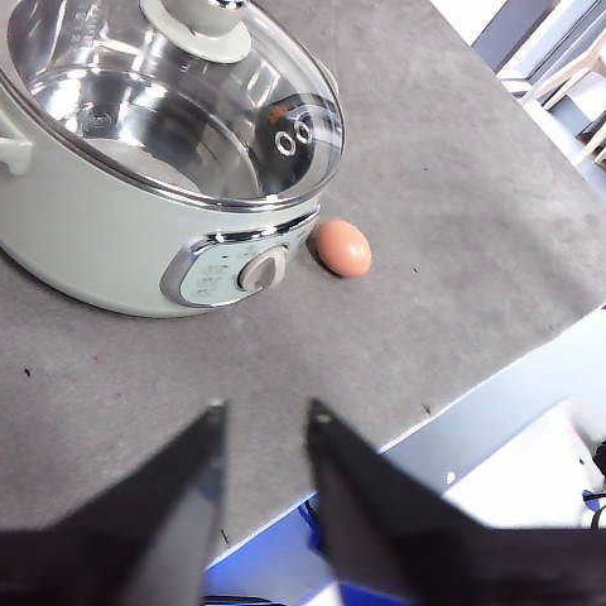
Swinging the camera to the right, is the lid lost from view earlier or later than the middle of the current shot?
earlier
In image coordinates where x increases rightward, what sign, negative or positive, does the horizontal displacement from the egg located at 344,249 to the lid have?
negative
